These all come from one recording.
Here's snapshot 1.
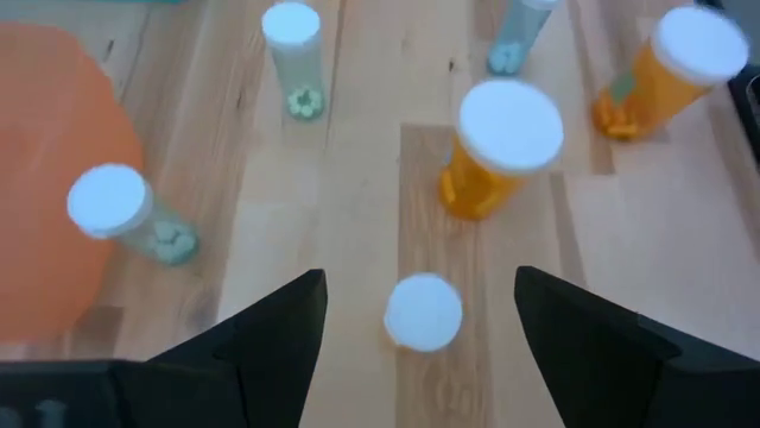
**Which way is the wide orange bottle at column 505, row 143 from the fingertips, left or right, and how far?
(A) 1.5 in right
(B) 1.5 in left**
A

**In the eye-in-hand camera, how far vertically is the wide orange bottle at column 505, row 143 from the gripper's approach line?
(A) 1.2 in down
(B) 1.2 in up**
B

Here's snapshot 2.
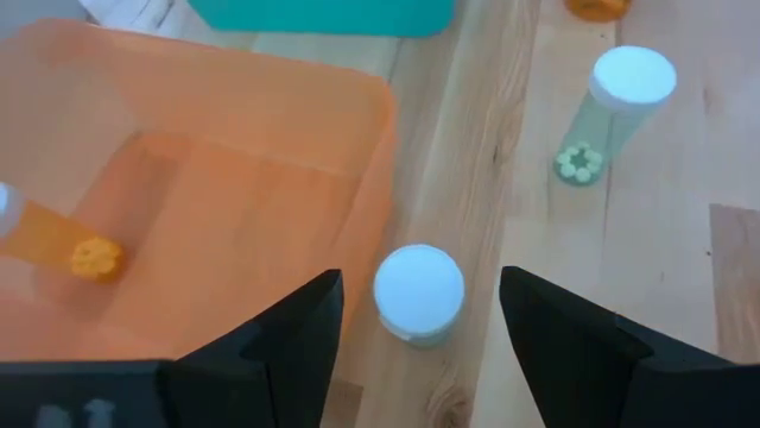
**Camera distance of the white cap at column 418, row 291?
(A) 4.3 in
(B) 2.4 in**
A

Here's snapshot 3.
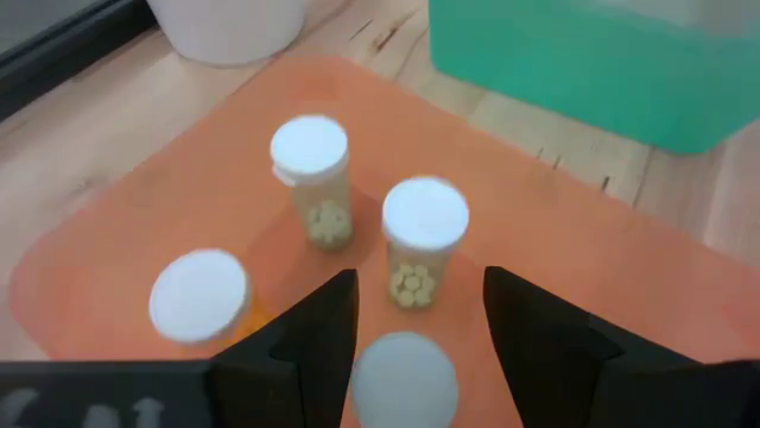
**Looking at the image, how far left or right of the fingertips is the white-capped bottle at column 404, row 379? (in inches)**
0.2 in left

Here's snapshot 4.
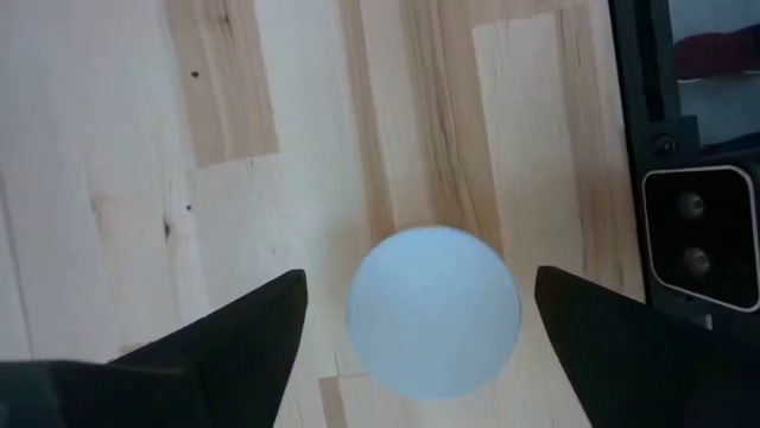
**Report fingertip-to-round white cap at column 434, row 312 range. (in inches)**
0.6 in

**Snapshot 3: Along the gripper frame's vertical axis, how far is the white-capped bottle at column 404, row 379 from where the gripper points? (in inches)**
0.5 in down

